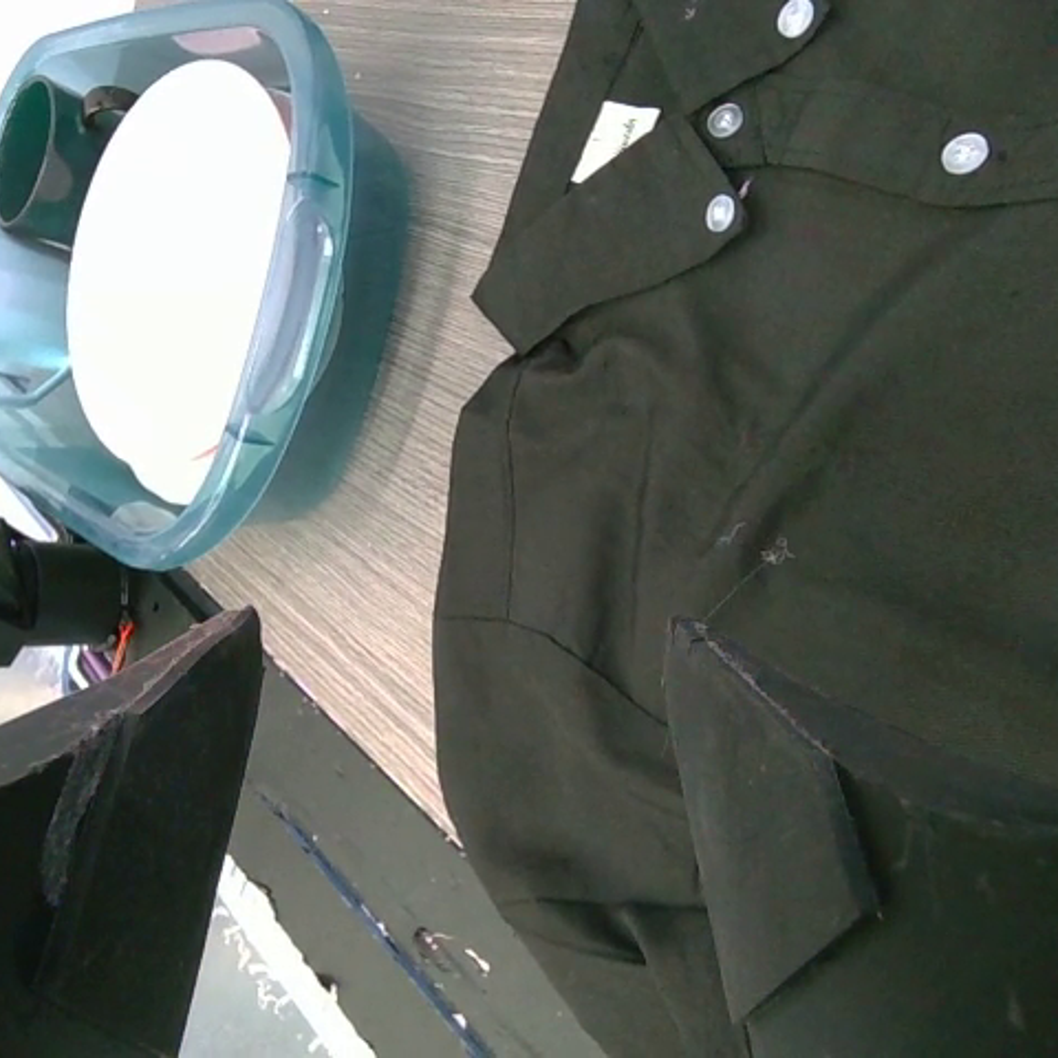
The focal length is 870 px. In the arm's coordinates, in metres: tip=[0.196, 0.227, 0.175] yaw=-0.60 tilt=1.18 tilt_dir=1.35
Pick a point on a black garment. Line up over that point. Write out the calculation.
Black garment: pixel (805, 611)
Where the gripper would land: (799, 648)
Offset right in the picture ≈ 0.002 m
Offset up in the picture ≈ 0.011 m
Picture right, in the arm's axes = (cos(yaw), sin(yaw)) = (cos(-0.60), sin(-0.60)) = (0.825, -0.565)
Picture up, in the arm's axes = (-sin(yaw), cos(yaw)) = (0.565, 0.825)
Move = offset right × picture right + offset up × picture up = 0.002 × (0.825, -0.565) + 0.011 × (0.565, 0.825) = (0.008, 0.008) m
New position = tip + move = (0.196, 0.227) + (0.008, 0.008) = (0.204, 0.235) m
Distance to move = √(0.008² + 0.008²) = 0.011 m
Lined up before moving (within 0.02 m)? 0.011 < 0.02, so yes
